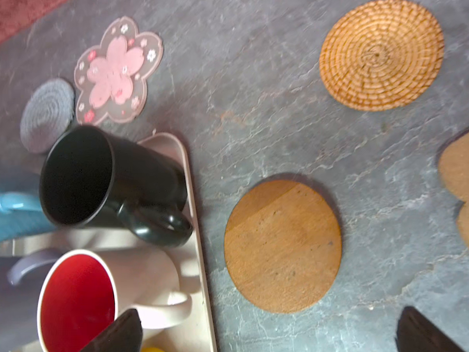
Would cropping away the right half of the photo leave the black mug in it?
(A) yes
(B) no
A
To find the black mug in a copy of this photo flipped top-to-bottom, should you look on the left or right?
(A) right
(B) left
B
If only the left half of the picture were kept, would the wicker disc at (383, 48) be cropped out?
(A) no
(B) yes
B
